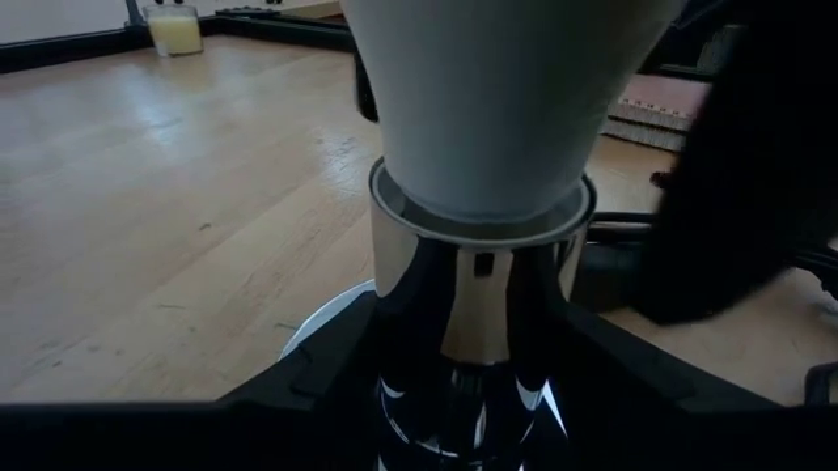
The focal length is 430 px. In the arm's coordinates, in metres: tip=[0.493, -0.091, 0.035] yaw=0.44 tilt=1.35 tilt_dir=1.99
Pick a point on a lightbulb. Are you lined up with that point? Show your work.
Lightbulb: pixel (491, 97)
Spot straight below the gripper: (440, 409)
Gap right in the picture ≈ -0.007 m, after correcting for the viewing angle (in raw pixels, the point is right of the landing spot)
Gap up in the picture ≈ -0.024 m, after correcting for the viewing angle (in raw pixels, the point is above the landing spot)
Picture right, in the arm's axes = (cos(yaw), sin(yaw)) = (cos(0.44), sin(0.44)) = (0.905, 0.426)
Picture up, in the arm's axes = (-sin(yaw), cos(yaw)) = (-0.426, 0.905)
Move = gap right * picture right + gap up * picture up = -0.007 * (0.905, 0.426) + (-0.024) * (-0.426, 0.905) = (0.004, -0.025) m
Target = tip + move = (0.493, -0.091) + (0.004, -0.025) = (0.497, -0.116) m
Length of the move = sqrt(0.004^2 + (-0.025)^2) = 0.025 m
Lined up (within 0.02 m)? 0.025 >= 0.02, so no
